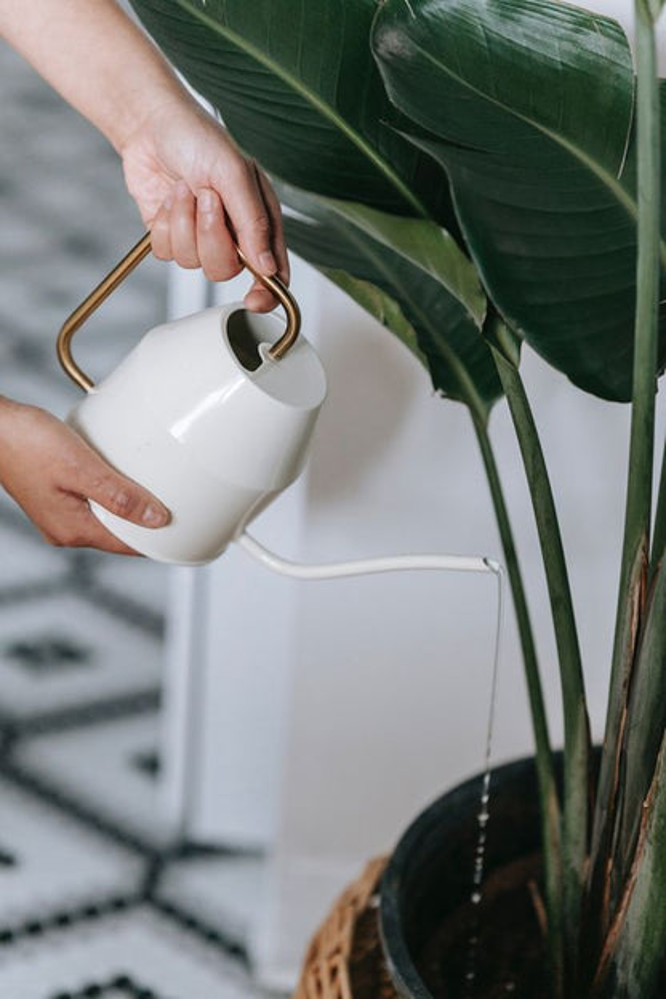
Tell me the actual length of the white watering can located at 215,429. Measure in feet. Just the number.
1.0
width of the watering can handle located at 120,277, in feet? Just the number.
0.4
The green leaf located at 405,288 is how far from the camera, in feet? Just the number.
4.5
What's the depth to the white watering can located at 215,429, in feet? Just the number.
3.9
